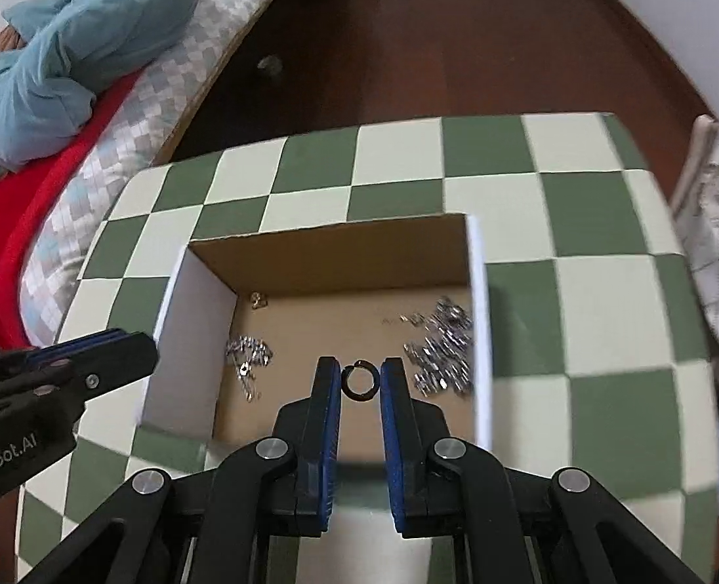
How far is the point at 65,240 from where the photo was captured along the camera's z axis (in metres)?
0.415

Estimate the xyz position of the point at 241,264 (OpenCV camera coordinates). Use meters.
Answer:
(-0.077, -0.018, 0.258)

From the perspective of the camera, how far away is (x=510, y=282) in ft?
0.831

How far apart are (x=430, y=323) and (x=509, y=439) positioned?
88 millimetres

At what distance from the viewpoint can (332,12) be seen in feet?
5.012

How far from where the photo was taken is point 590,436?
0.639ft

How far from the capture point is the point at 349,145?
35.4 cm

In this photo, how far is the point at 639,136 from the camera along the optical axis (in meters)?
0.813

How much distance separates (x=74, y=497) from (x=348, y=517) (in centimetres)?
24.9

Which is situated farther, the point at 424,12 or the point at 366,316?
the point at 424,12

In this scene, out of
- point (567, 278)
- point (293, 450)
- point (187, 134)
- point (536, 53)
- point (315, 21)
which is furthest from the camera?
point (315, 21)

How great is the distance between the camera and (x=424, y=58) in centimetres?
116.3

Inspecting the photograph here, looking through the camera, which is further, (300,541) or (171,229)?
(171,229)

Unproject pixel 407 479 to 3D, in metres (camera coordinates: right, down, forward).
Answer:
(0.009, 0.036, 0.072)

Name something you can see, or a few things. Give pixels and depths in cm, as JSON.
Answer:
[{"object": "box", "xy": [192, 333], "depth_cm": 24.5}]

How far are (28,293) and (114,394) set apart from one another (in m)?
0.225

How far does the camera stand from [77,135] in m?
0.478

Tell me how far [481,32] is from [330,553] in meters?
1.516
